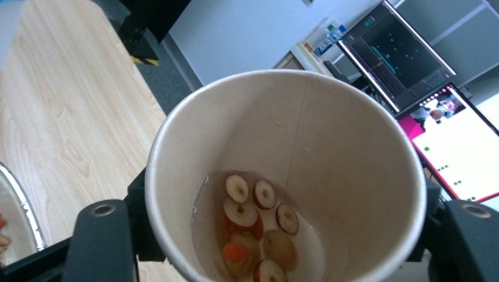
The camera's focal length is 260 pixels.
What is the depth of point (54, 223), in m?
0.281
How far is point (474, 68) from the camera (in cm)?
159.3
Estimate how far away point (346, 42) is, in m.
1.630
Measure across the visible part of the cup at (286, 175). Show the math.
Real size ≈ 7.5 cm
Opposite edges: (146, 175), (423, 175)
Size in pixels = 423 − 146 = 277 px
